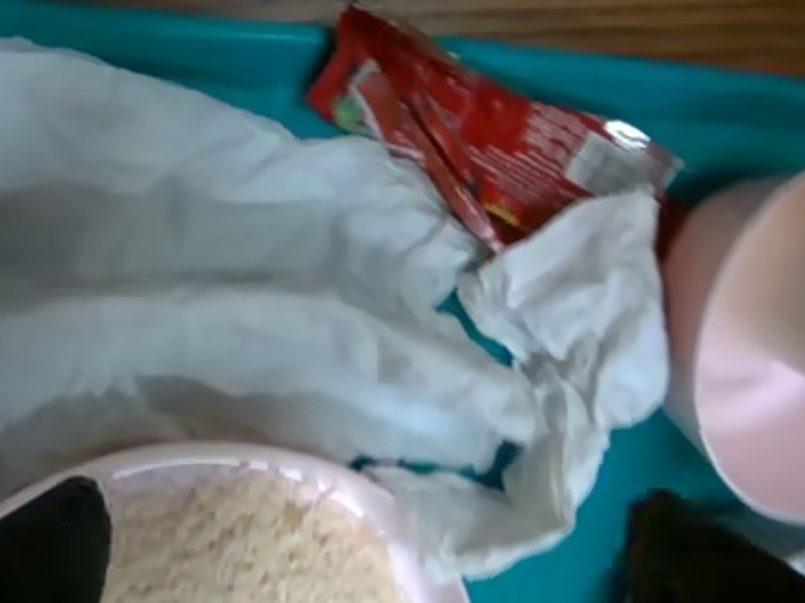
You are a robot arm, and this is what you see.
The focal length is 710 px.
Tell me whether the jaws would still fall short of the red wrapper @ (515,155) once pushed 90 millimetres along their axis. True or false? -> True.
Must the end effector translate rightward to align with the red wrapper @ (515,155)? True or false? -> True.
